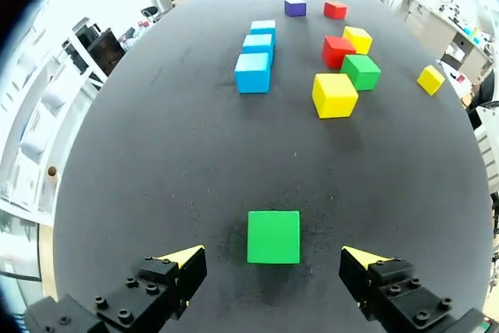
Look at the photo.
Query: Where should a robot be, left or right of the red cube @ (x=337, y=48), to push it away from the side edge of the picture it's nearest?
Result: right
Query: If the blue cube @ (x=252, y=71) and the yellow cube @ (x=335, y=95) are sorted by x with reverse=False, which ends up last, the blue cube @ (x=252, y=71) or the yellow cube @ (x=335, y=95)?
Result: the yellow cube
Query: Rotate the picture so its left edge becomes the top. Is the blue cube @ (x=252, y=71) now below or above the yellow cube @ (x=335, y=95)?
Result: above
